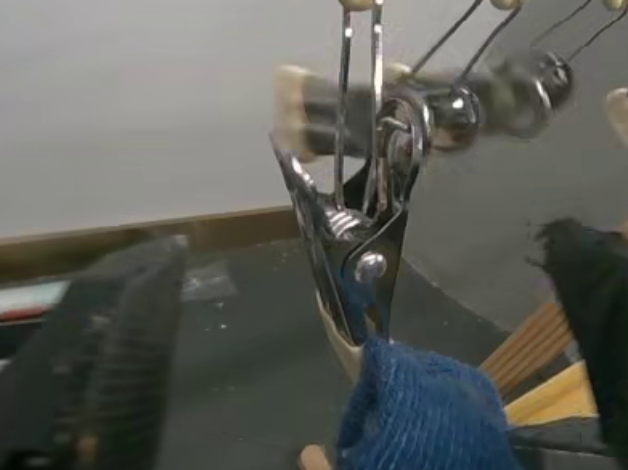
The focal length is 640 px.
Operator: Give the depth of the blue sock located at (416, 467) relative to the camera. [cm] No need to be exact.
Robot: 11 centimeters
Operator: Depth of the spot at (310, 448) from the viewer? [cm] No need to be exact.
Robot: 99 centimeters
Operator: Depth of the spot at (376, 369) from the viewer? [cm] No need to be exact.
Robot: 12 centimeters
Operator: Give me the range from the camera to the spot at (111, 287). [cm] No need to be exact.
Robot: 8 centimeters
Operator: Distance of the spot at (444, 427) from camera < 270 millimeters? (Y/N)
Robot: Y
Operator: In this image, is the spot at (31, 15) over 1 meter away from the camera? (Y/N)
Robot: N
